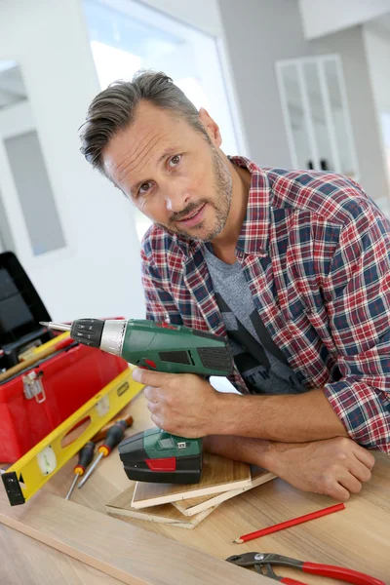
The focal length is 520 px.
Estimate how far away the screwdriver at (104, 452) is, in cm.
120.6
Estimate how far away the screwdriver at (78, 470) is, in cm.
115.0
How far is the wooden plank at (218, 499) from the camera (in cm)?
88.1
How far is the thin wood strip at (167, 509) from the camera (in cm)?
91.3
